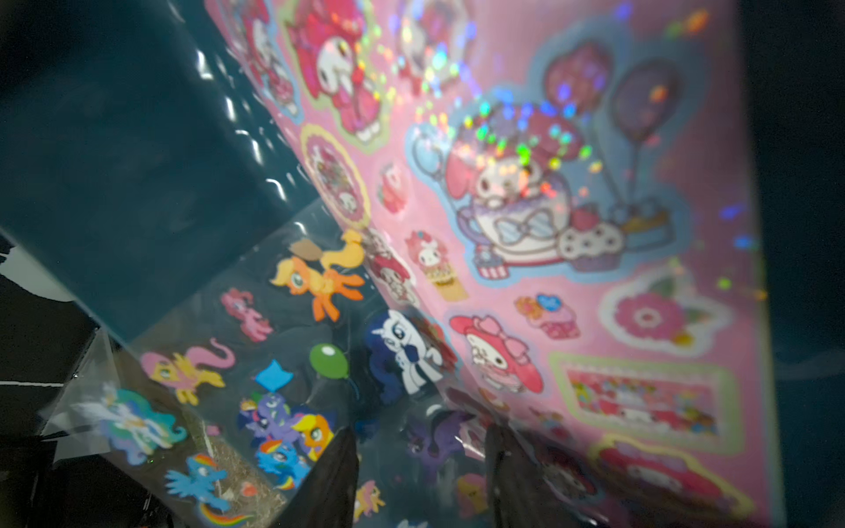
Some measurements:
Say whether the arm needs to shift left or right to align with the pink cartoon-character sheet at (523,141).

right

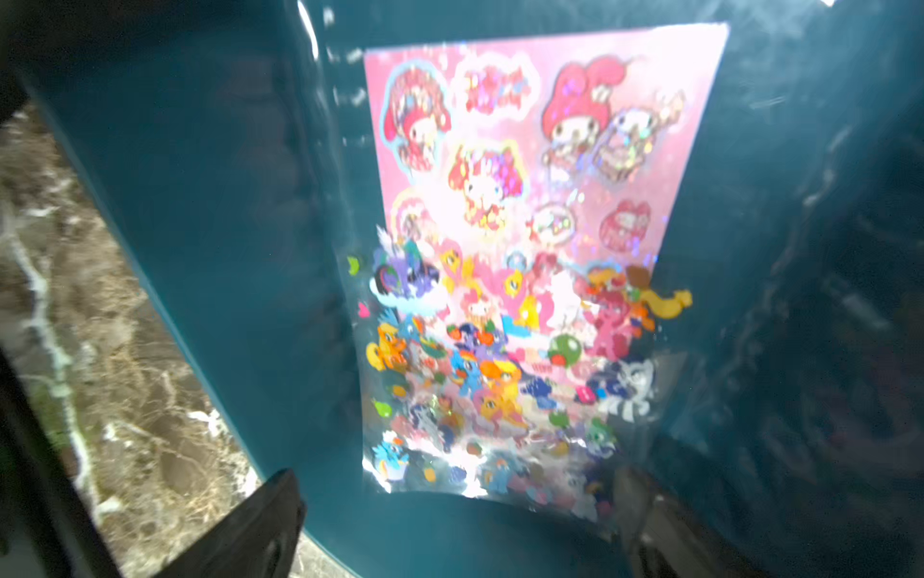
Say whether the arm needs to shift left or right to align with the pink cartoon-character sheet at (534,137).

right

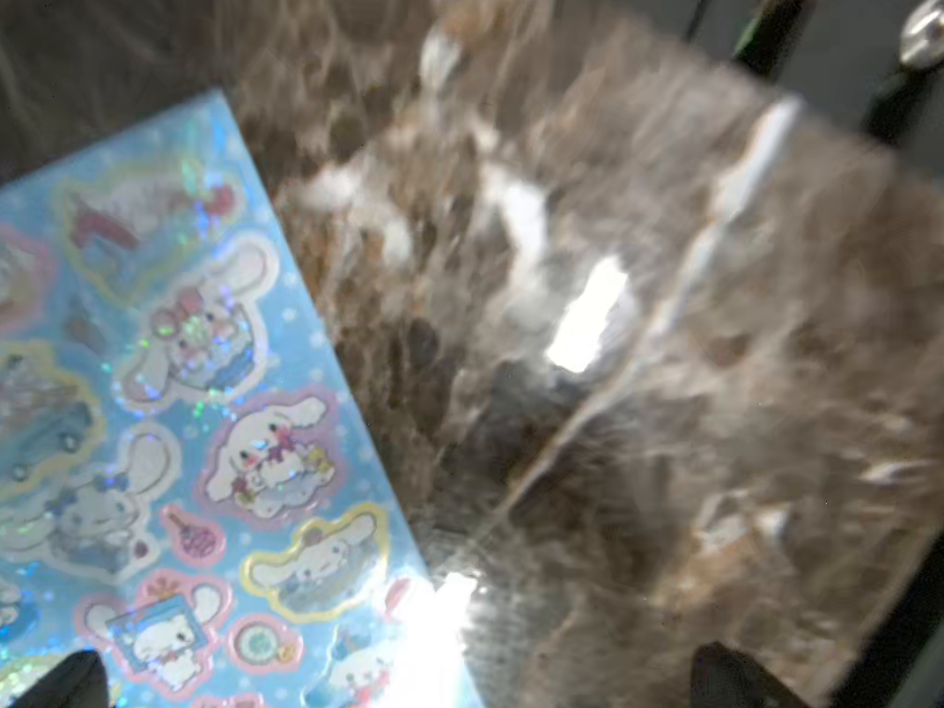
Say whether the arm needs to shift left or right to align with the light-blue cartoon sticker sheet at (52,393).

left

